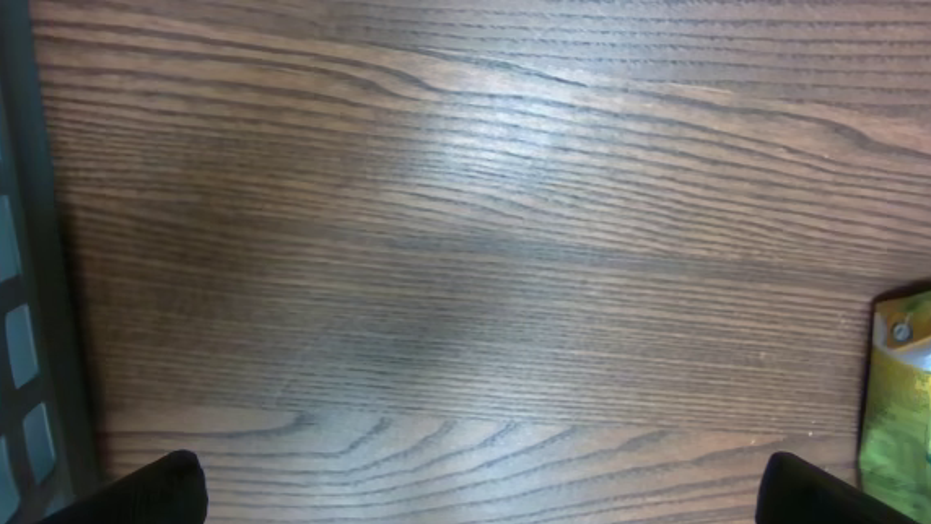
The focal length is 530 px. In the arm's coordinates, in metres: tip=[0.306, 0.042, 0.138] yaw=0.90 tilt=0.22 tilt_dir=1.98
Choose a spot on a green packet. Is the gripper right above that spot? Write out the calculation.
Green packet: at (923, 428)
Going straight down, the gripper lands at: (436, 282)
Error right in the picture ≈ 0.235 m
Error up in the picture ≈ -0.070 m
Picture right, in the arm's axes = (cos(yaw), sin(yaw)) = (cos(0.90), sin(0.90)) = (0.622, 0.783)
Picture up, in the arm's axes = (-sin(yaw), cos(yaw)) = (-0.783, 0.622)
Move = error right · picture right + error up · picture up = 0.235 · (0.622, 0.783) + (-0.070) · (-0.783, 0.622) = (0.201, 0.140) m
Target = tip + move = (0.306, 0.042) + (0.201, 0.140) = (0.507, 0.182) m
Distance to move = √(0.201² + 0.140²) = 0.245 m
Lined up (within 0.02 m)? 0.245 ≥ 0.02, so no
